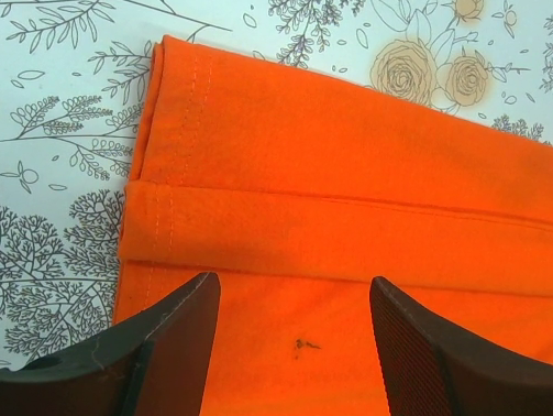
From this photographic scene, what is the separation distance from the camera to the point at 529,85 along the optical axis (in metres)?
0.249

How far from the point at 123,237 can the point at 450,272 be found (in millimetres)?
175

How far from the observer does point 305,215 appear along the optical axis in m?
0.208

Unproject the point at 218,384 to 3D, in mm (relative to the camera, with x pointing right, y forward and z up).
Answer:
(-29, 214, -89)

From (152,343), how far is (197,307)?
3.5cm

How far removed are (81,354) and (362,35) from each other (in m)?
0.191

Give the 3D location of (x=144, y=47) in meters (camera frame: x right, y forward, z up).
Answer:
(-0.055, 0.185, 0.066)

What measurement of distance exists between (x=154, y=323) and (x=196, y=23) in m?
0.140

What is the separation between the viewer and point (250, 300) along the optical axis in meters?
0.214

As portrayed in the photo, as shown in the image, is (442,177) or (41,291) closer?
(41,291)

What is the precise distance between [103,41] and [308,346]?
0.172 m

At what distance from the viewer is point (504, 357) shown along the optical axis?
0.076 metres

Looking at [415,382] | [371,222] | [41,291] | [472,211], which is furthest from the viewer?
[472,211]

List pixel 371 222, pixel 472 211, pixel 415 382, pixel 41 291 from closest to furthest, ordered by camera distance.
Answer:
pixel 415 382
pixel 41 291
pixel 371 222
pixel 472 211

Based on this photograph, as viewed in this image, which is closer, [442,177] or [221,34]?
[221,34]

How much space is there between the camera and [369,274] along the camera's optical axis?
0.222 m

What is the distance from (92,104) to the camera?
0.182 m

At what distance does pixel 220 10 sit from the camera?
19.2 centimetres

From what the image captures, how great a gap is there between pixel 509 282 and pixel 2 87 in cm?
28.1

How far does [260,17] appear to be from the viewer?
197 mm

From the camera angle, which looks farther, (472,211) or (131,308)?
(472,211)

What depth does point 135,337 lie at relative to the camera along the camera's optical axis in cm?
8.9

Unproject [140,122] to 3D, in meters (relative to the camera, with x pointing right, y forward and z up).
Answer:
(-0.055, 0.179, 0.034)
